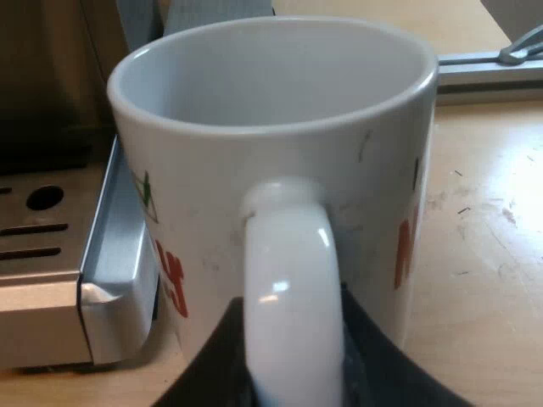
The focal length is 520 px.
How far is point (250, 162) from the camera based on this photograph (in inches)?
4.06

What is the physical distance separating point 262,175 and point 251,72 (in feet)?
0.241

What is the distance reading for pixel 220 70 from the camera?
0.165 meters

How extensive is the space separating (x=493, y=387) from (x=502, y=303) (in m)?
0.052

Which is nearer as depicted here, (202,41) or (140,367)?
(202,41)

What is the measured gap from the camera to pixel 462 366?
259 millimetres

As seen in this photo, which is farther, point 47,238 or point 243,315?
point 47,238

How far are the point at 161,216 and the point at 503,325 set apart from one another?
0.217 m

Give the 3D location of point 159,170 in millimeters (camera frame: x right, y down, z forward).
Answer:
(-27, -9, 115)

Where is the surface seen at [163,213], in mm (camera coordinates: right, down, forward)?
(-28, 0, 123)

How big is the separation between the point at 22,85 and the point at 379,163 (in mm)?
253

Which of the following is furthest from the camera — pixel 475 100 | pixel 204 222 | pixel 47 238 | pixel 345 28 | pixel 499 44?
pixel 499 44

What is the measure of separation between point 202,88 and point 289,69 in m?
0.029

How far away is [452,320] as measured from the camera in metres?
0.279

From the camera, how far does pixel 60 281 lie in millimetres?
237

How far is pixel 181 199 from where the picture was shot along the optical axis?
0.378 ft

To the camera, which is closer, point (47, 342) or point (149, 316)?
point (47, 342)

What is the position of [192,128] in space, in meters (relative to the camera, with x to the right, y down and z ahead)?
(-0.017, -0.017, 0.104)

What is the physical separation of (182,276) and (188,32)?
7.4 centimetres

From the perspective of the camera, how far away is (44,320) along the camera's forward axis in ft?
0.773

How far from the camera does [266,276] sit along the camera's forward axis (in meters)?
0.087

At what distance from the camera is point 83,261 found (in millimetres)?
244

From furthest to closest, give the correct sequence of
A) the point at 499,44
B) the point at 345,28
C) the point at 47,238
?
the point at 499,44, the point at 47,238, the point at 345,28
